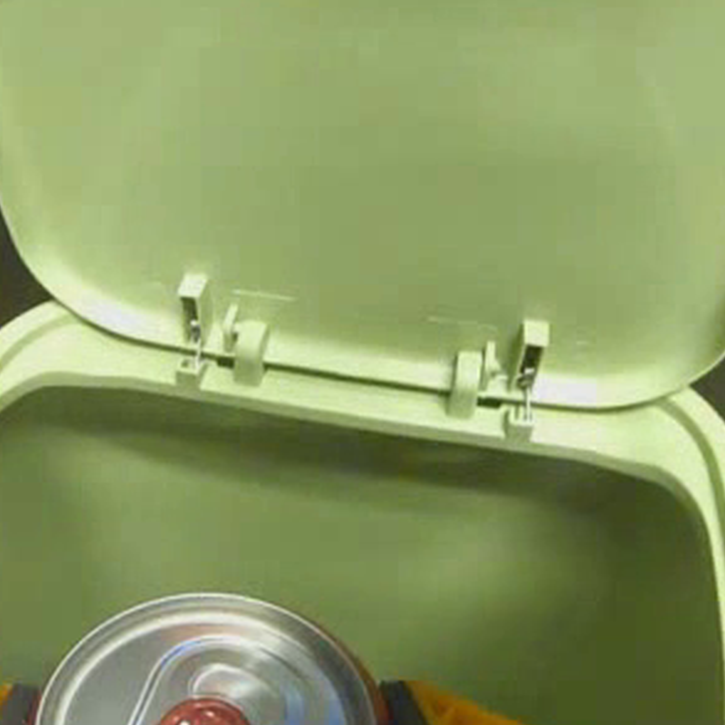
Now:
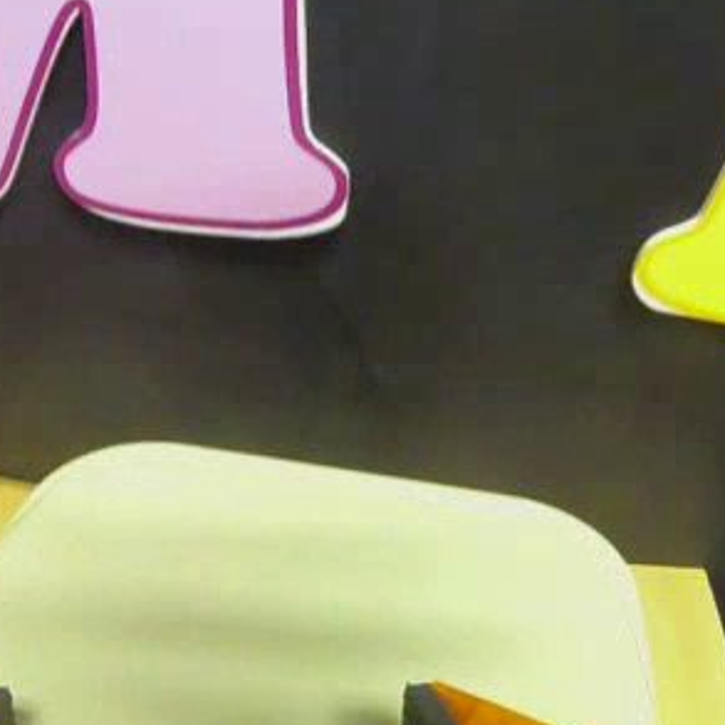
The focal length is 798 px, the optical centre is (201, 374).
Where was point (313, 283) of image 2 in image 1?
hidden
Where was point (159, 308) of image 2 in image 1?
hidden
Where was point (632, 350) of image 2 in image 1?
hidden
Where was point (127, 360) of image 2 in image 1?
hidden
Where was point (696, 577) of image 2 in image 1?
out of view
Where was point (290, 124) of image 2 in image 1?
out of view
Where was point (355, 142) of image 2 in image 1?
out of view
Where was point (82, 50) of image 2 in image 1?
out of view
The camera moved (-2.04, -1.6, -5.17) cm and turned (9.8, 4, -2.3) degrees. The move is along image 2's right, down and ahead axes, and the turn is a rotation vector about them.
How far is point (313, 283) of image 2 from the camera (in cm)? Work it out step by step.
In image 1: hidden, so can't triangulate
Estimated depth ~ 42.1 cm
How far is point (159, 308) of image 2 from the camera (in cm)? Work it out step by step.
In image 1: hidden, so can't triangulate
Estimated depth ~ 45.8 cm
